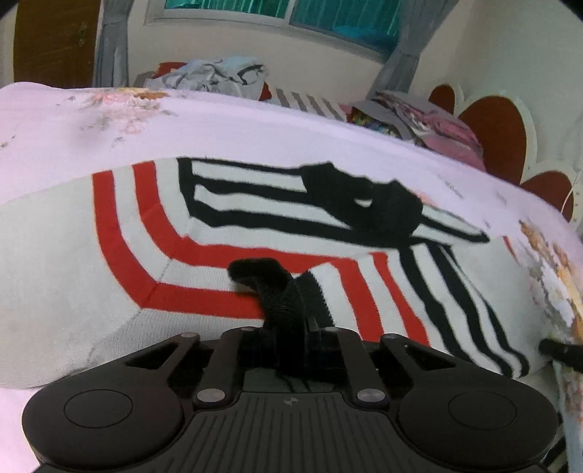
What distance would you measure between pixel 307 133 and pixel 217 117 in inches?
5.09

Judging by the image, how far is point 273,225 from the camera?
215 millimetres

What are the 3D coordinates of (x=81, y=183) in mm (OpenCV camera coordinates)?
(-186, -60, 180)

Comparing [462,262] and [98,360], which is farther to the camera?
[462,262]

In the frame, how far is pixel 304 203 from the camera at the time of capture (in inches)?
9.68

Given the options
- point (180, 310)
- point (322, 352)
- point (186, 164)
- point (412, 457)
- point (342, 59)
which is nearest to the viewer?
point (412, 457)

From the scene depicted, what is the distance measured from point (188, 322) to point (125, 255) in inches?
2.54

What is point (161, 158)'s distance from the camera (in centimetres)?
22.4

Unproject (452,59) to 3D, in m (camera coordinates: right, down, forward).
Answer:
(1.212, -1.462, 1.401)

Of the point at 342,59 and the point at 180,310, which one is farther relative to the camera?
the point at 342,59

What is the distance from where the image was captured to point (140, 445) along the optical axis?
38 millimetres

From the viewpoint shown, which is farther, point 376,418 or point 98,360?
point 98,360

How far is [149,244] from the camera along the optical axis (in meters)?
0.166

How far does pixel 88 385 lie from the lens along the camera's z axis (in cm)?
5.2

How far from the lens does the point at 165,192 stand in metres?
0.200

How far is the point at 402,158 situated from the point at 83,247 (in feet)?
1.481

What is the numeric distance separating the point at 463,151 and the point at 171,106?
1136mm

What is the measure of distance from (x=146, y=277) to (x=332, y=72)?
188.5 centimetres

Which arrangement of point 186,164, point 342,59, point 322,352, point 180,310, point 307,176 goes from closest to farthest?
point 322,352
point 180,310
point 186,164
point 307,176
point 342,59

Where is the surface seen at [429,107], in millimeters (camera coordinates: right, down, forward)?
(640, -677, 1025)

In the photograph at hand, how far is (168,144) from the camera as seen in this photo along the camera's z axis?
256mm

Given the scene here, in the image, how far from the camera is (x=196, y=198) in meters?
0.208

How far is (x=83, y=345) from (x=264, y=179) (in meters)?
0.205
